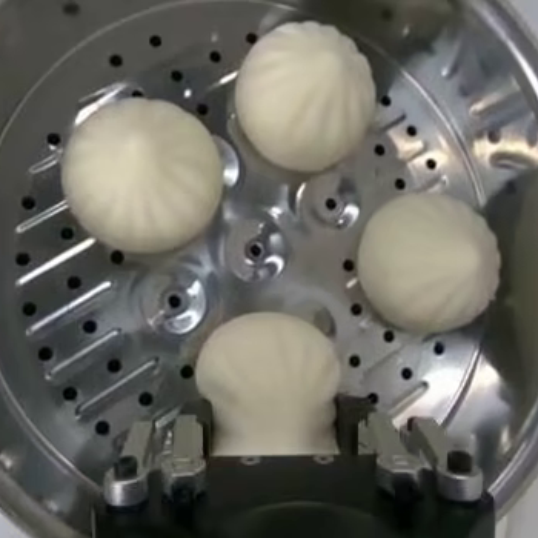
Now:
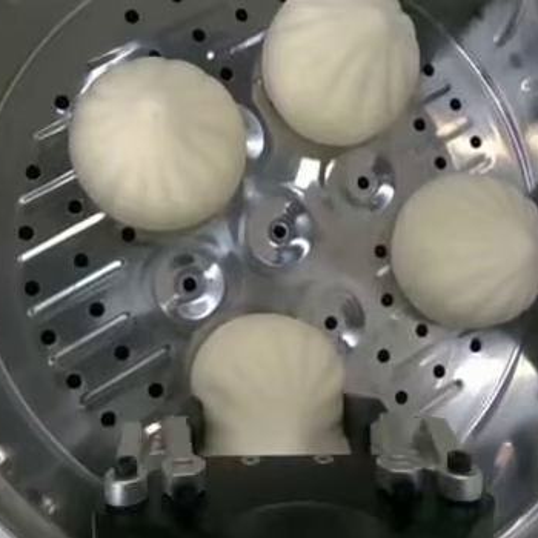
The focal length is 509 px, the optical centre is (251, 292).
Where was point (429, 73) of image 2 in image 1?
[387, 103]
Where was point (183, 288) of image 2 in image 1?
[169, 304]
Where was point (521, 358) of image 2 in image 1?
[480, 359]
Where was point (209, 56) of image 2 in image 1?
[187, 94]
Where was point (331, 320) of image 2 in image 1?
hidden
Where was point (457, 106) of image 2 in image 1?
[413, 132]
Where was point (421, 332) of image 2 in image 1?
[388, 338]
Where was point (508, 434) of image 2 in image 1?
[471, 428]
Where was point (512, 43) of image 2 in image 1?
[459, 75]
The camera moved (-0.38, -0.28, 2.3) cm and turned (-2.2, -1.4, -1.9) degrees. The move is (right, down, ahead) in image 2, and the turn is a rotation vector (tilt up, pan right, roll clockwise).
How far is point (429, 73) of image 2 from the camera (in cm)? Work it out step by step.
Match in image 1: (387, 103)
Lens distortion: small
With the camera's turn undone = (387, 103) rotated by (2.2, 1.4, 1.9) degrees = (409, 84)
Shift in x = 409 - 429 = -20 px
Pixels from centre = 409 - 251 = 158 px
Depth = (focal length * move right - pixels from centre * move ahead) / shift = (509 * (-0.38) - 158 * 2.3) / (-20) = (-193.42 - 363.4) / (-20) = -556.82 / (-20) = 27.8 cm
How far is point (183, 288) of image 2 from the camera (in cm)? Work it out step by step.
Match in image 1: (169, 304)
Lens distortion: small
With the camera's turn undone = (169, 304) rotated by (2.2, 1.4, 1.9) degrees = (182, 282)
Shift in y = 282 - 288 = -6 px, too small to triangulate
Estimated depth ~ 24.0 cm
